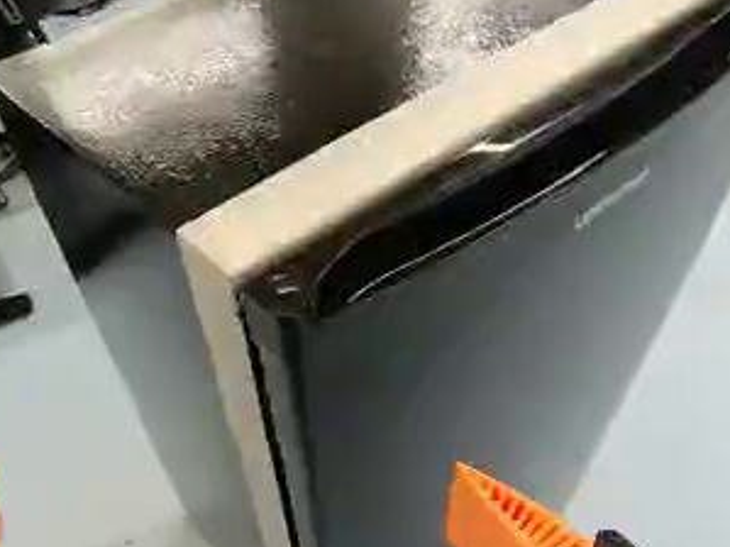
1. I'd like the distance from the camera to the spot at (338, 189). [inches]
11.6
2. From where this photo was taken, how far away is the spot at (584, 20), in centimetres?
42.3
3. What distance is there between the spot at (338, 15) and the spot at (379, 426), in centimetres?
30.7
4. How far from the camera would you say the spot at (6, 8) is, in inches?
53.7
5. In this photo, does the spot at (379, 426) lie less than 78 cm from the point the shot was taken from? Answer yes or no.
yes
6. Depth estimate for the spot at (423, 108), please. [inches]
13.8
